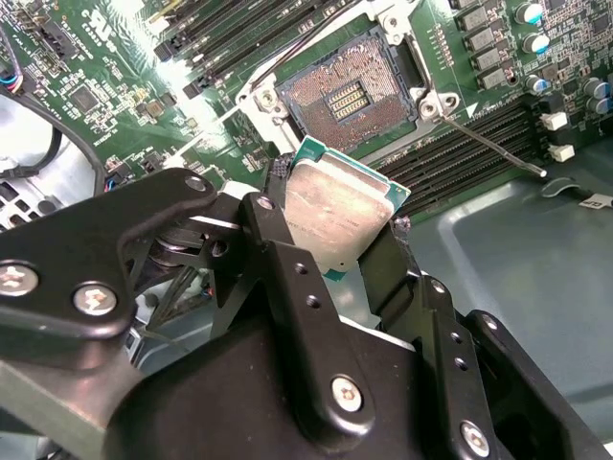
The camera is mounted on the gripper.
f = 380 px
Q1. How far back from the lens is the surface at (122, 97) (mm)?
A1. 200mm or so.

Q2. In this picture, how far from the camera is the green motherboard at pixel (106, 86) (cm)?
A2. Depth: 19.7cm.

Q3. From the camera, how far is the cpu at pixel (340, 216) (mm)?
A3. Somewhere near 148mm.

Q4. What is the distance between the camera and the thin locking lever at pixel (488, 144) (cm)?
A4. 17.2cm, roughly.

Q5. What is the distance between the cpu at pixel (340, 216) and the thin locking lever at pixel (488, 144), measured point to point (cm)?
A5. I'd say 8.1cm.

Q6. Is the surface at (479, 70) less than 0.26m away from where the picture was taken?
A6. yep

